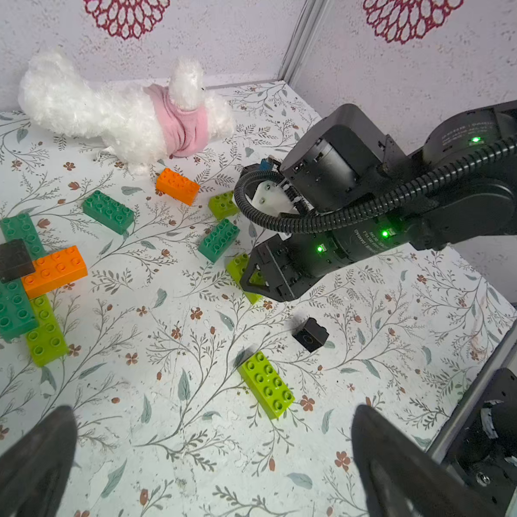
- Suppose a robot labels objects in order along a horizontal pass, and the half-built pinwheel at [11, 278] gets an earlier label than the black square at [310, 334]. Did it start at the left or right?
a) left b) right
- a
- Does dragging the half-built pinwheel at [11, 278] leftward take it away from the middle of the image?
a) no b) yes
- b
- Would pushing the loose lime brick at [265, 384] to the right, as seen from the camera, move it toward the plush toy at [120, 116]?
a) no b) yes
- a
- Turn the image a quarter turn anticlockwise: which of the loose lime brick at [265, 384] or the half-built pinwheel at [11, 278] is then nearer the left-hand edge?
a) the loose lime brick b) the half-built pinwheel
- b
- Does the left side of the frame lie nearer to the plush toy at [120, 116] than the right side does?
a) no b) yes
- b
